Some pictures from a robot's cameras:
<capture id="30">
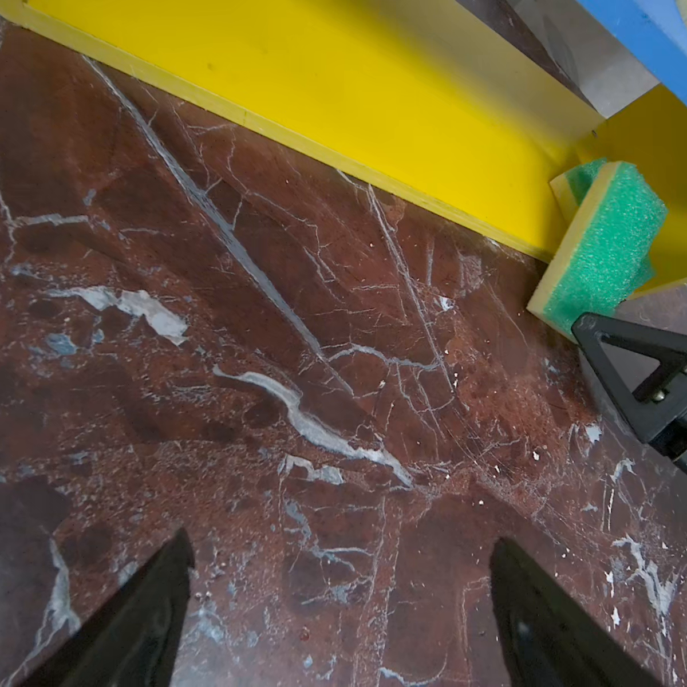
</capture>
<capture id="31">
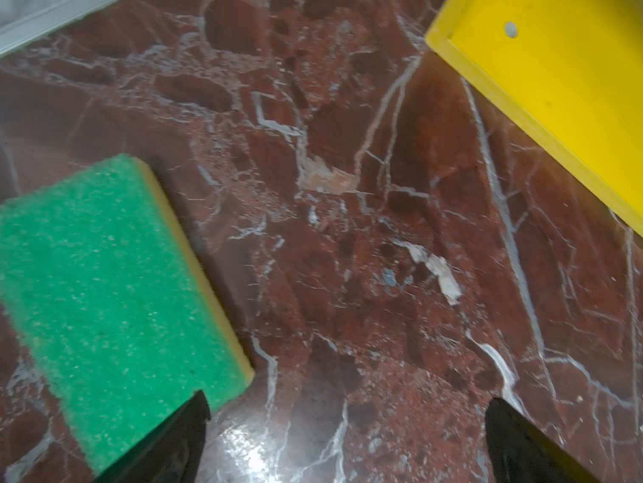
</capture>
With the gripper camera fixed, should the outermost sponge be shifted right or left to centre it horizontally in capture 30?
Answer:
left
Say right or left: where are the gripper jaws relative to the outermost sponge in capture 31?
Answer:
right
